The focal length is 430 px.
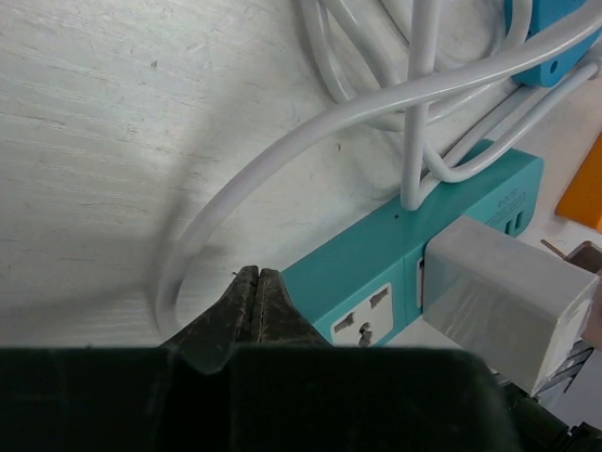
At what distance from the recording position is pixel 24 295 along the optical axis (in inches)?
4.70

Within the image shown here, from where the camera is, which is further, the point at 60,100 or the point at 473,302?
the point at 473,302

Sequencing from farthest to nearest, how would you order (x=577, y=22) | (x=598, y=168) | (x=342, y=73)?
(x=598, y=168) > (x=342, y=73) > (x=577, y=22)

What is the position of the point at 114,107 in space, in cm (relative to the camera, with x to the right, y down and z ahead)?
(-5.1, -3.2, 11.2)

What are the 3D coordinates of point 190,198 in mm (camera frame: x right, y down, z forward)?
(-37, -9, 140)

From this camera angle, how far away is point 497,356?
0.590 feet

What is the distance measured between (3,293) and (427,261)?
6.15 inches

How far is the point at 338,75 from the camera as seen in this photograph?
147 millimetres

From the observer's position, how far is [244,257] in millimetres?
166

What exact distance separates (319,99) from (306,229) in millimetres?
54

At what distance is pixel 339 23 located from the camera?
132 mm

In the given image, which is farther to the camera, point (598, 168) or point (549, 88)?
point (598, 168)

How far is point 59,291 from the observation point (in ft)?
0.410

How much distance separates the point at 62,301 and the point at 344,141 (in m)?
0.117

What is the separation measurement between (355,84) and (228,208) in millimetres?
72

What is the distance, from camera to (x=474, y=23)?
0.188 meters

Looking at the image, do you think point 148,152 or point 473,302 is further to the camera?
point 473,302

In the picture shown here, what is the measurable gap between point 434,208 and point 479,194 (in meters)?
0.023

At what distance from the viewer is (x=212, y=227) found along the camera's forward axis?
0.131 metres

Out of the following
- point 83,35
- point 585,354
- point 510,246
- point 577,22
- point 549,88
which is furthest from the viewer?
point 585,354

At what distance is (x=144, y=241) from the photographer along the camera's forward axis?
5.33 inches

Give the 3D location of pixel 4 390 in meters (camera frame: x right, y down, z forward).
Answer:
(-0.023, 0.013, 0.031)

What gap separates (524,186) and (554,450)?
0.398 m
